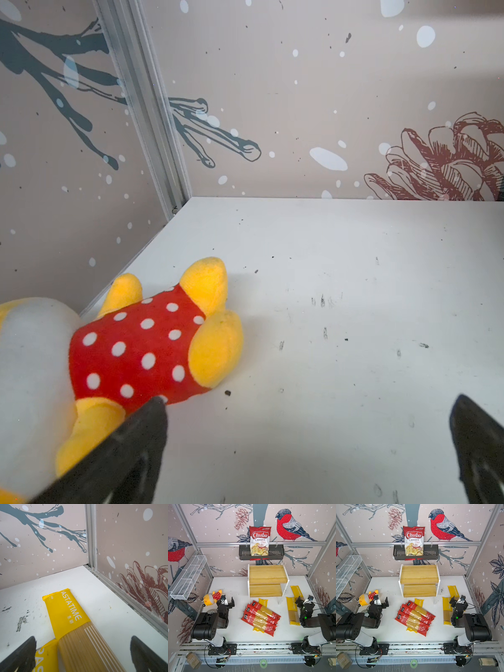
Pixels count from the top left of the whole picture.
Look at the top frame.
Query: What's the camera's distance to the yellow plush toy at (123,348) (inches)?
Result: around 7.6 inches
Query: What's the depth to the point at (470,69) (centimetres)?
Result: around 33.3 centimetres
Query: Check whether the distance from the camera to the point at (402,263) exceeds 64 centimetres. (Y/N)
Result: N
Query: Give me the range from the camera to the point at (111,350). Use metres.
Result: around 0.193 metres
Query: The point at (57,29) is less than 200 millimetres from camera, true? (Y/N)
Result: N
